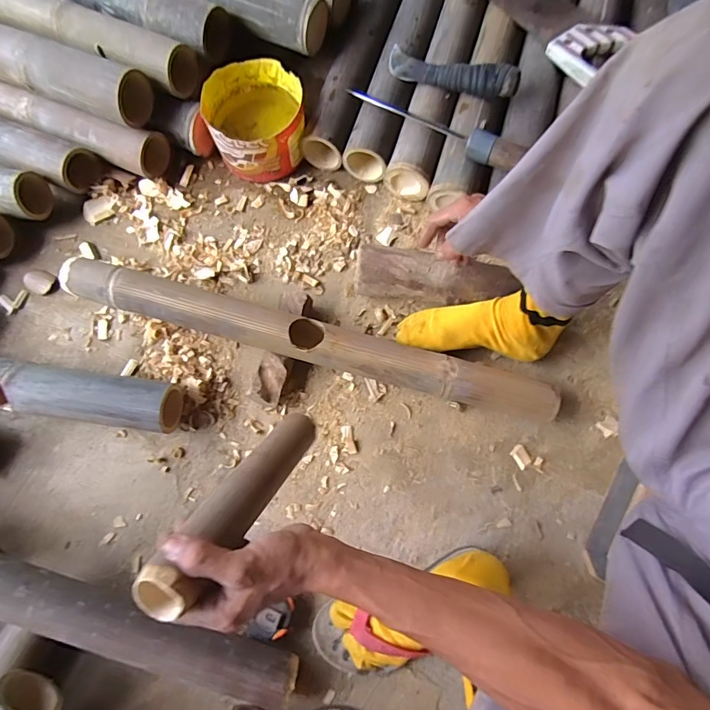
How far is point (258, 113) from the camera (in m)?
0.647
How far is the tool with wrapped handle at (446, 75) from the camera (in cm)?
65.8
